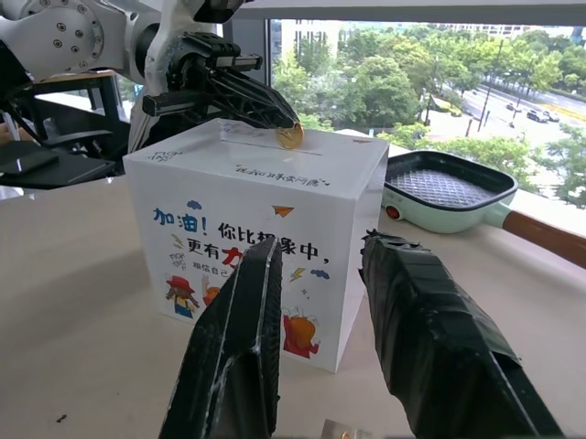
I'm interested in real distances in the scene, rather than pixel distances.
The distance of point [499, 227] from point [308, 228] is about 0.317m.
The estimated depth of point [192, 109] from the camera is 0.258m.
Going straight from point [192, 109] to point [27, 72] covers 0.126m.
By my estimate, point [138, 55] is 0.278m from the camera.
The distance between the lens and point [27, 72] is 0.262m.
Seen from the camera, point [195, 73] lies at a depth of 0.249m.
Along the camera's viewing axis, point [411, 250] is 0.081m out.
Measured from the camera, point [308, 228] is 0.202m away.
